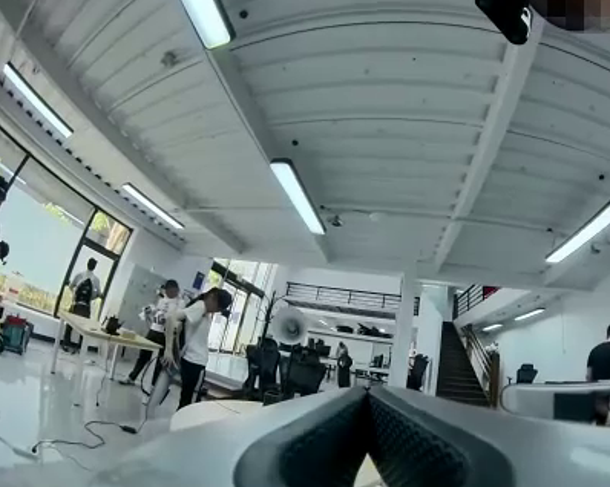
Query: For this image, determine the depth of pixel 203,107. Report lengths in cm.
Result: Somewhere near 182 cm.
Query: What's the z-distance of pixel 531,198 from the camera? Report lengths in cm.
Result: Maybe 152 cm.
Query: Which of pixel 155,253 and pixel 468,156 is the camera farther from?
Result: That's pixel 155,253.
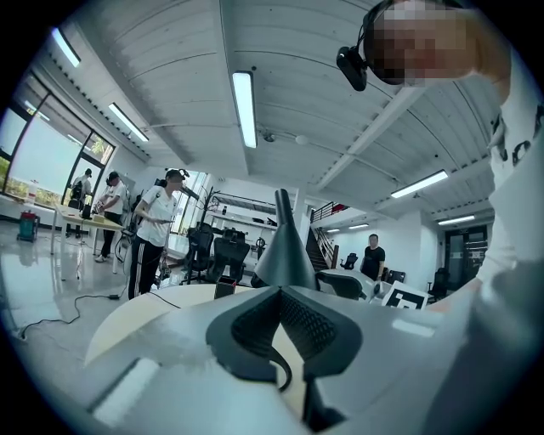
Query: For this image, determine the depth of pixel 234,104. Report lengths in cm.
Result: Somewhere near 121 cm.
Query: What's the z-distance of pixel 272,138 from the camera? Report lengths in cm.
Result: Maybe 149 cm.
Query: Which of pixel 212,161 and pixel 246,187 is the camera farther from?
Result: That's pixel 246,187.
